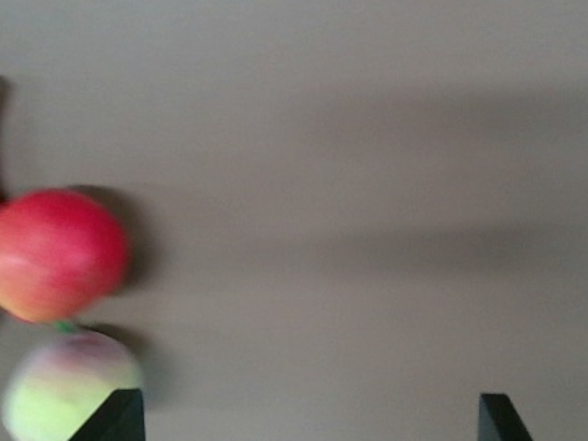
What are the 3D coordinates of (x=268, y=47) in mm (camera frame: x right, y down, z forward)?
(-15, -102, 335)

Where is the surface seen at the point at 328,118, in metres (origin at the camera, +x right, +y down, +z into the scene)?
(0.022, -0.063, 0.346)

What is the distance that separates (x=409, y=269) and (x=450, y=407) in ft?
0.385

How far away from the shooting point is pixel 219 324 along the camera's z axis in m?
0.409

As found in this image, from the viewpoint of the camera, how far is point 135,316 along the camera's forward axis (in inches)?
16.30

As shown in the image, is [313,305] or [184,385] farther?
[184,385]

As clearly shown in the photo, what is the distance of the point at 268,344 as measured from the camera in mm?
410

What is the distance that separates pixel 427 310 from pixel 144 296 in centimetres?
19.5

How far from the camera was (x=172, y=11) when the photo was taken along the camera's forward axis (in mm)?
334

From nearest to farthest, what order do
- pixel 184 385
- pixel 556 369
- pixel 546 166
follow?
pixel 546 166 → pixel 556 369 → pixel 184 385

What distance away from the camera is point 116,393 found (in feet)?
0.496

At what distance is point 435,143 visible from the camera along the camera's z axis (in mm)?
344

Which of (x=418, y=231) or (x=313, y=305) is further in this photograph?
(x=313, y=305)

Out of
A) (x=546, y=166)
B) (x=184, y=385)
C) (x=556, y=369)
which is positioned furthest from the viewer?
(x=184, y=385)

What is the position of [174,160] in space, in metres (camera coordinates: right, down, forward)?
(-0.075, -0.038, 0.368)

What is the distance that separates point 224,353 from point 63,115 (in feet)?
0.630

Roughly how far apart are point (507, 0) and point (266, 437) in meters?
0.348

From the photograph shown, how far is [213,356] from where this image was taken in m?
0.419

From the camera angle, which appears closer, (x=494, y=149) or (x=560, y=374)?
(x=494, y=149)

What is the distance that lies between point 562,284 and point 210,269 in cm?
23.7

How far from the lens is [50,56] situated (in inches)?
13.88

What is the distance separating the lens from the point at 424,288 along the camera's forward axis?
1.249 ft

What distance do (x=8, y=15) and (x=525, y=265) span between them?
355 millimetres
